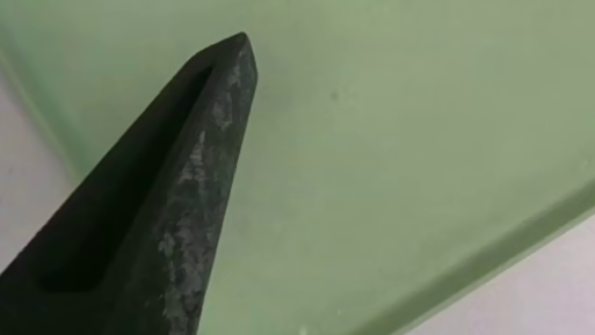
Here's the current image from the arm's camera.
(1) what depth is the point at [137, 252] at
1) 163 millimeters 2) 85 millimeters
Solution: 2
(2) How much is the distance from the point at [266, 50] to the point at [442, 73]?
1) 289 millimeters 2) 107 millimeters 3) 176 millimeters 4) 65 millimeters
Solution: 4
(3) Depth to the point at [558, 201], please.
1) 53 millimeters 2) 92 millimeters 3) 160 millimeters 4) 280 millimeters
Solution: 4
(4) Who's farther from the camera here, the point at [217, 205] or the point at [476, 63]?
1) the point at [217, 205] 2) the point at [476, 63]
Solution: 2
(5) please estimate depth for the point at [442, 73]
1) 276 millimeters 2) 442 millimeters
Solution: 1
